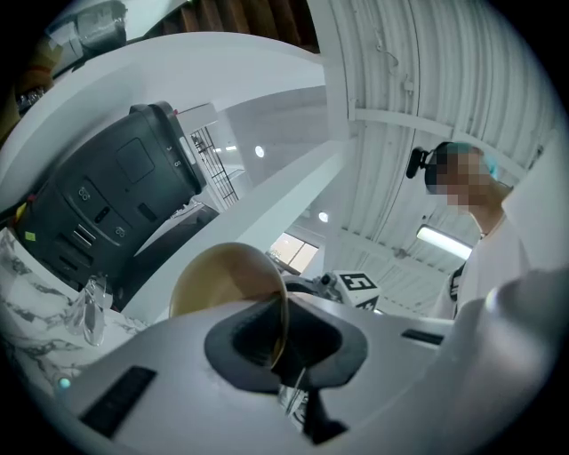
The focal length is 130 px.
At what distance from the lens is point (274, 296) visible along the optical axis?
0.096 metres

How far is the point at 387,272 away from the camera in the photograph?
219.0cm

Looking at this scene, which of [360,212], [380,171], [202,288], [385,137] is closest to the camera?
[202,288]

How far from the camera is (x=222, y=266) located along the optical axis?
0.133 metres

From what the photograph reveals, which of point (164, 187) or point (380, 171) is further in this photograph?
point (380, 171)

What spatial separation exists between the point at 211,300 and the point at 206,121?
1903 mm

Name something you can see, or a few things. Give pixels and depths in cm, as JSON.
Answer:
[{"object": "bowl", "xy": [223, 280], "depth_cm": 13.4}]

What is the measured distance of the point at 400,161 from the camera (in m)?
1.071

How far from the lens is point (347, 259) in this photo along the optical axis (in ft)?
9.107

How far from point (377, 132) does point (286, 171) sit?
1.142 m

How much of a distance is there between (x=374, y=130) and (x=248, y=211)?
1500mm

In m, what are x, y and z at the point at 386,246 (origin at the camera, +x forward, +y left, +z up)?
(1.918, -1.711, -0.325)

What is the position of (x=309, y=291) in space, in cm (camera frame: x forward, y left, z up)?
(21.4, -4.4, -11.1)

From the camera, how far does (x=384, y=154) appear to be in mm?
1142

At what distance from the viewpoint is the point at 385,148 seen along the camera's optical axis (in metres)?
1.097

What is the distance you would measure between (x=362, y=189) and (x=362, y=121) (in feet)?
2.779

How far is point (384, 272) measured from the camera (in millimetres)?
2242

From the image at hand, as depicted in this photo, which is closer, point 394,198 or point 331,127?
point 331,127
